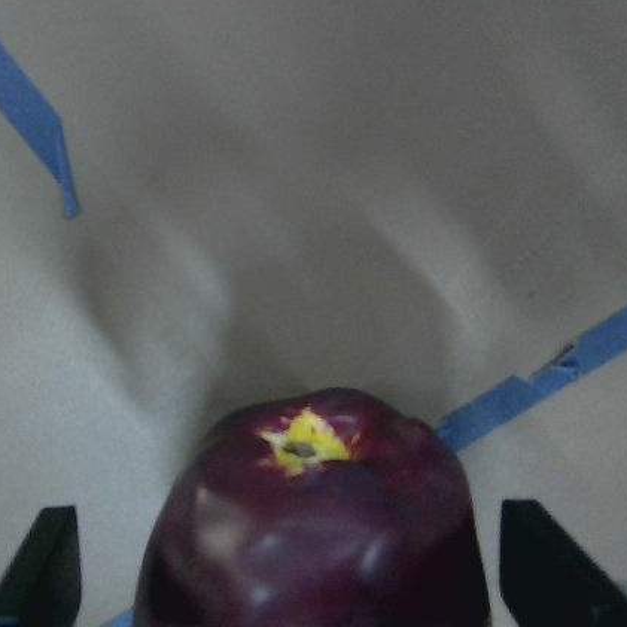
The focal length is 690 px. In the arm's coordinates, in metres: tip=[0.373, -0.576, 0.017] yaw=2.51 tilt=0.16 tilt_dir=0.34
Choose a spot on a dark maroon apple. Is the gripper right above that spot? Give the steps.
Dark maroon apple: pixel (317, 511)
Going straight down, the gripper lands at: (286, 523)
Error right in the picture ≈ 0.006 m
Error up in the picture ≈ 0.017 m
Picture right, in the arm's axes = (cos(yaw), sin(yaw)) = (cos(2.51), sin(2.51)) = (-0.807, 0.590)
Picture up, in the arm's axes = (-sin(yaw), cos(yaw)) = (-0.590, -0.807)
Move = error right · picture right + error up · picture up = 0.006 · (-0.807, 0.590) + 0.017 · (-0.590, -0.807) = (-0.015, -0.010) m
Goal = tip + move = (0.373, -0.576) + (-0.015, -0.010) = (0.358, -0.586) m
Length of the move = √((-0.015)² + (-0.010)²) = 0.018 m
Lined up (within 0.02 m)? 0.018 < 0.02, so yes
